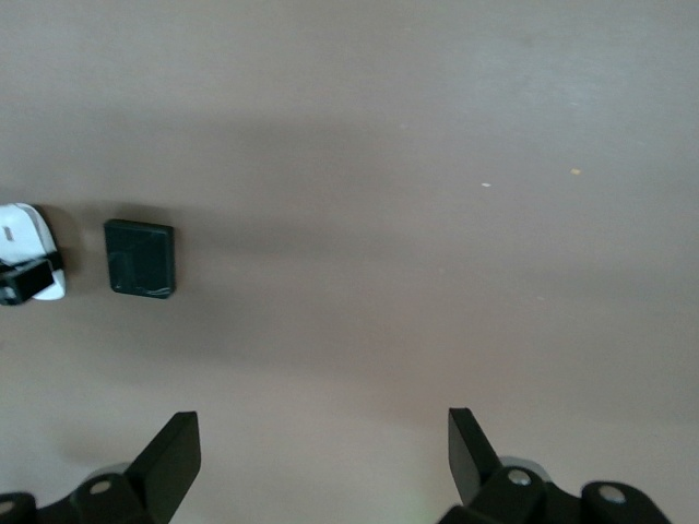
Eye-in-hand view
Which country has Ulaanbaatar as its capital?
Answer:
Ulaanbaatar is the capital of Mongolia.
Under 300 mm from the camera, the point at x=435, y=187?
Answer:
nope
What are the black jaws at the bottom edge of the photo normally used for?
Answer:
Gripping and picking up objects.
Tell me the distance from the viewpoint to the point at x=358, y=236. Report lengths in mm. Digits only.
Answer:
442
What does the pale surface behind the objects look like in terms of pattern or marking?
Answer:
It is mostly plain and smooth, with soft shadows and a few tiny specks.
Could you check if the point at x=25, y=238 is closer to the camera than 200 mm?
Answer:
nope
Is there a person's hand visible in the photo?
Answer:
No, there isn't.
